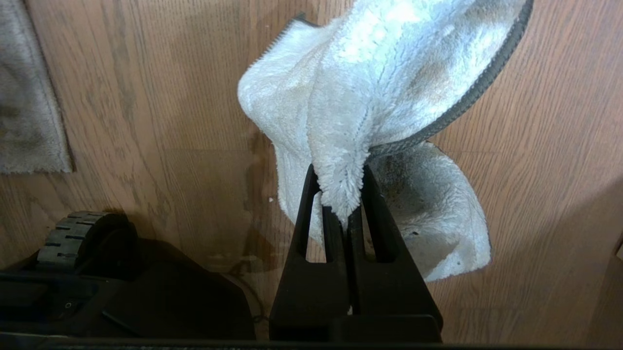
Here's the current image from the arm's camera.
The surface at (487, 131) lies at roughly 45.2 cm from the camera.
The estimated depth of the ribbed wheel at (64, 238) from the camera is 40.7 cm.
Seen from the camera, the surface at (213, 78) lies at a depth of 42.5 cm.
